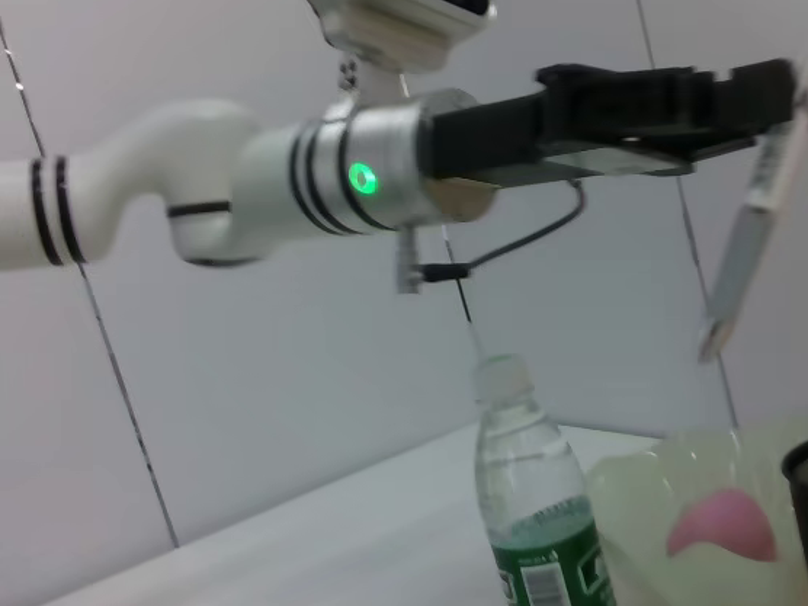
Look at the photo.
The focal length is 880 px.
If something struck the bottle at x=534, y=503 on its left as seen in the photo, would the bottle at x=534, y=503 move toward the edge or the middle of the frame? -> the edge
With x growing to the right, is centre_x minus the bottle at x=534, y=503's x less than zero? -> yes
